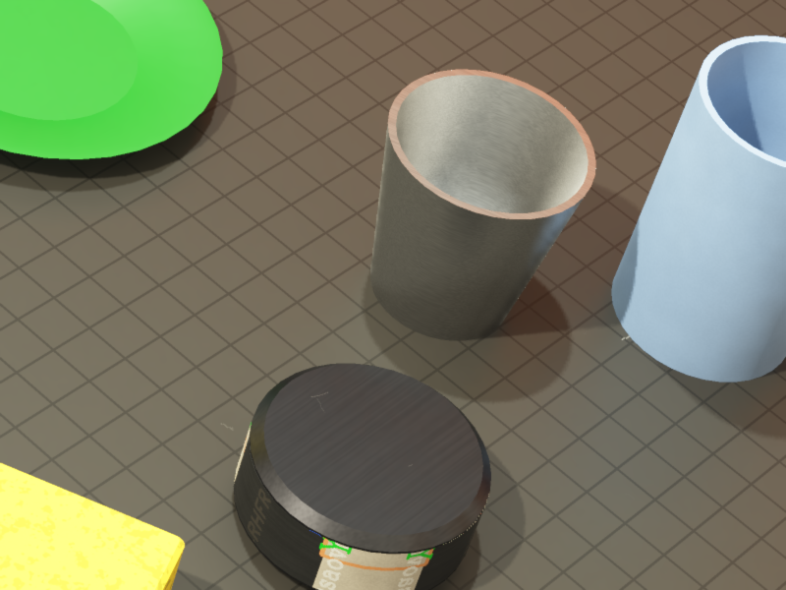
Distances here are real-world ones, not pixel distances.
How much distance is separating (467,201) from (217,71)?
0.369 ft

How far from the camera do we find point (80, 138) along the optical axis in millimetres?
1194

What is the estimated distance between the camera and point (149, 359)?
3.741ft

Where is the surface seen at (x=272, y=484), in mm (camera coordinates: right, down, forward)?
(-40, 63, 1068)

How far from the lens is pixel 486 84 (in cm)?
117.7

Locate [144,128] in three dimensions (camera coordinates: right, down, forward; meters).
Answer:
(-0.094, -0.063, 1.205)

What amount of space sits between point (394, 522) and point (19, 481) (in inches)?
4.97

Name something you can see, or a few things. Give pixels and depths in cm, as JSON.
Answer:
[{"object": "can", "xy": [361, 480], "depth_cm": 107.6}]

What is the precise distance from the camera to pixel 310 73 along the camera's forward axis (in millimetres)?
1270

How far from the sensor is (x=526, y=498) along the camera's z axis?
3.732ft

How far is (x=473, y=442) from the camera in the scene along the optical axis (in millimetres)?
1101

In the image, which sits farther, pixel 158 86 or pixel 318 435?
pixel 158 86

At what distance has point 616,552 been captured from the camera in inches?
44.49

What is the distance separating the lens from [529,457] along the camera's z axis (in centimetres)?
115.2

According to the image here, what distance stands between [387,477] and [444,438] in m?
0.030

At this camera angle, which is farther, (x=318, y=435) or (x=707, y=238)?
(x=707, y=238)

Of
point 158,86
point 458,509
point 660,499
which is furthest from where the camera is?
point 158,86

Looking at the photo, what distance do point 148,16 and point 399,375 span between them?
0.220 metres
